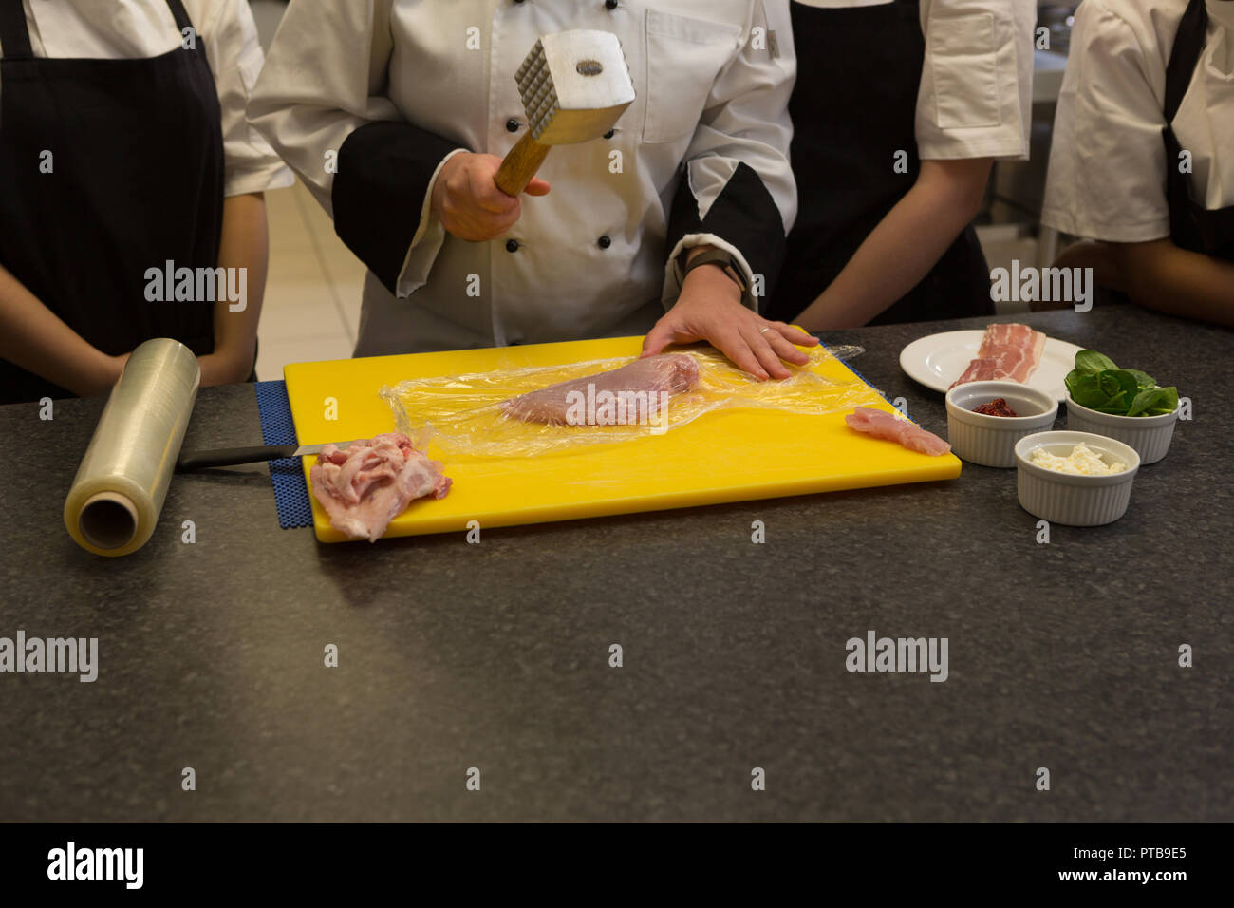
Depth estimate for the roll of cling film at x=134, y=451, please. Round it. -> 4 ft
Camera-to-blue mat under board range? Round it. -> 4 ft
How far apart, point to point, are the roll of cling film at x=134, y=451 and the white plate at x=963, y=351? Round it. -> 2 ft
